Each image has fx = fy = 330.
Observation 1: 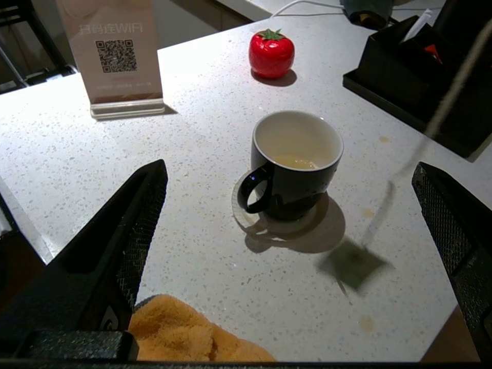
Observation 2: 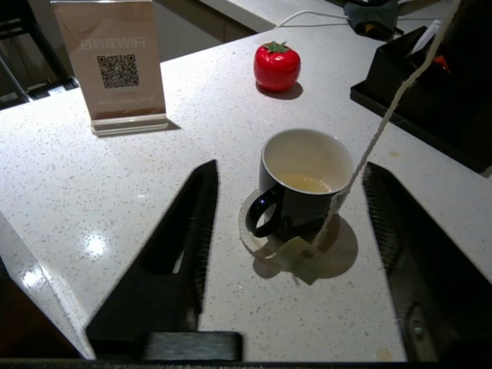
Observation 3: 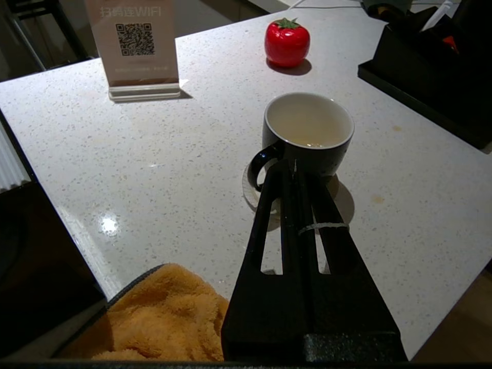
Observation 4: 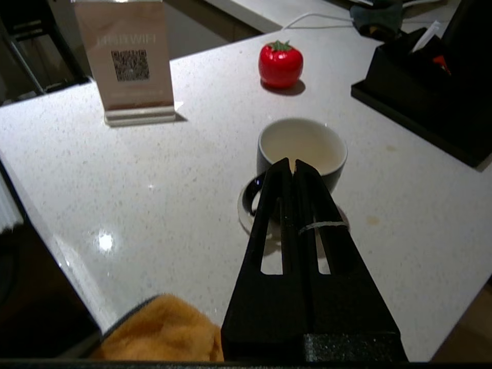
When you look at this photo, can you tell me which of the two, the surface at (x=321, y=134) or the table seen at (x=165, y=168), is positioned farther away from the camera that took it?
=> table seen at (x=165, y=168)
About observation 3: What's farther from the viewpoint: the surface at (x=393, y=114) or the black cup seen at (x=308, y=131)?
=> surface at (x=393, y=114)
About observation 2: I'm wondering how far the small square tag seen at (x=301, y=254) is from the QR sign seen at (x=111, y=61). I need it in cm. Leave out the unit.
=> 32.6
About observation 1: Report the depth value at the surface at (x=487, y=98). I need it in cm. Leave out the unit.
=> 57.7
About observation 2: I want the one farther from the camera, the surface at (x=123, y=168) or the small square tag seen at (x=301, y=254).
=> surface at (x=123, y=168)
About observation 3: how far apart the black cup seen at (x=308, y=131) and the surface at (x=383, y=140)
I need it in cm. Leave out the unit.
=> 15.1
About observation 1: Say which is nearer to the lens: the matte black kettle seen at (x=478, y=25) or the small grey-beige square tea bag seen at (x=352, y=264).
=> small grey-beige square tea bag
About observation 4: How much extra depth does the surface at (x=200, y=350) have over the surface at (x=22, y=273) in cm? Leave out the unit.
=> 5.3
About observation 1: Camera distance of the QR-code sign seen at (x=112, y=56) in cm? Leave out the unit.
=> 44.3
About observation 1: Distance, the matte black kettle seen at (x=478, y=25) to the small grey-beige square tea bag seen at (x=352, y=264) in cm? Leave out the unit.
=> 49.9
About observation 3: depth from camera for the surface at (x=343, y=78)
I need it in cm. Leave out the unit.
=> 57.4
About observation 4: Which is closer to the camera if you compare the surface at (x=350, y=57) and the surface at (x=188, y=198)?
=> surface at (x=188, y=198)
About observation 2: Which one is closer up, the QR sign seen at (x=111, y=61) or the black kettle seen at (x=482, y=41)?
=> QR sign
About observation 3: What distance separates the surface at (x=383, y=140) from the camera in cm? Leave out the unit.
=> 47.0
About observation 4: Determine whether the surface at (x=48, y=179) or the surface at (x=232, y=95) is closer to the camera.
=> surface at (x=48, y=179)
